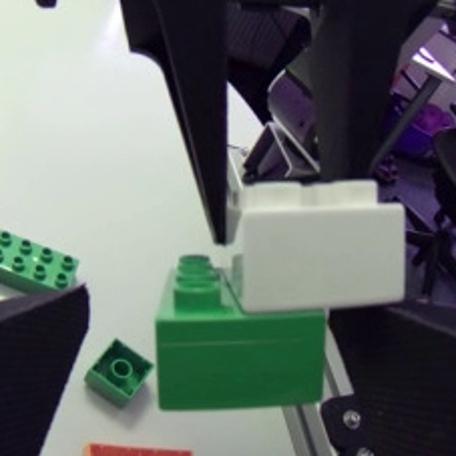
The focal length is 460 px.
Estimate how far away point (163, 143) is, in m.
0.491
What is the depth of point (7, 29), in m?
0.535
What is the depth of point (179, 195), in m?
0.438
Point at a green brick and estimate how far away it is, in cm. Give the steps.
Location: (232, 334)
Opposite edges: (155, 333), (324, 333)
Span in the image = 324 − 155 = 169 px
Real span ≈ 3.1 cm
Depth = focal length × real span ÷ span in the image = 460 × 3.1 ÷ 169 = 8.4 cm
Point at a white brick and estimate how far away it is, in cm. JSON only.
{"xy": [318, 246], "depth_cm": 8.3}
